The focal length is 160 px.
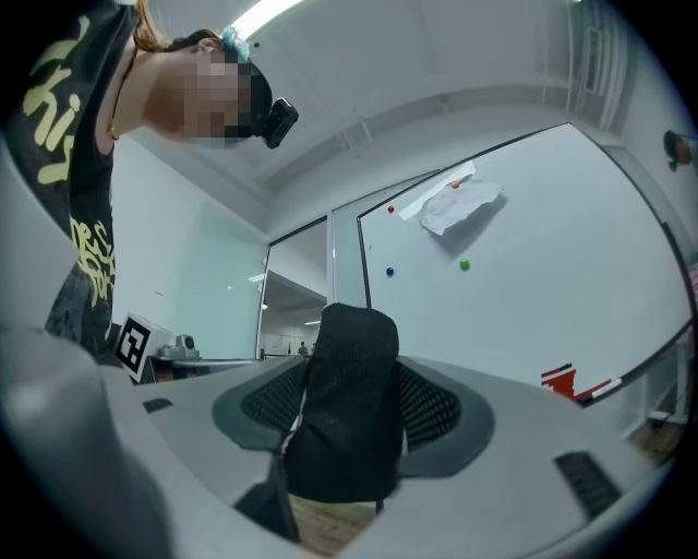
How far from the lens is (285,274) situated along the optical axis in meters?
1.884

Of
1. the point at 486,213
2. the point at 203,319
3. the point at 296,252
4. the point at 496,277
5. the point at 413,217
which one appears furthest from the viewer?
the point at 296,252

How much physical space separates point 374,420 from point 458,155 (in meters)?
1.981

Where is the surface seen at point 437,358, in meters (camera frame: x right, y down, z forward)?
(0.258, 0.226, 0.416)

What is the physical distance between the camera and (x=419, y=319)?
1.604 feet

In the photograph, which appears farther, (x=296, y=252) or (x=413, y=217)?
(x=296, y=252)

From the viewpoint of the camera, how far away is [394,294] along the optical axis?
57.2 centimetres

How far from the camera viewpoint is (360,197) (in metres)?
1.519

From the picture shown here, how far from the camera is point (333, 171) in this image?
6.387ft

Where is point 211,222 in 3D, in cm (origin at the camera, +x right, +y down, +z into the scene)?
(-134.9, -57.1, 131.6)

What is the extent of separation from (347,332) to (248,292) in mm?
1816

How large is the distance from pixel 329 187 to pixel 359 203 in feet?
1.991

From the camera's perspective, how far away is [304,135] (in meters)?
1.761

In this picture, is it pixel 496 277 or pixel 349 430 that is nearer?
pixel 349 430

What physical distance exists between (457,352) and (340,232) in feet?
4.303

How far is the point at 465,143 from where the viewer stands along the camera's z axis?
118.9 cm

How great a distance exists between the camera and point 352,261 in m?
1.278

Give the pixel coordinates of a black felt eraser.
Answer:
(587, 485)
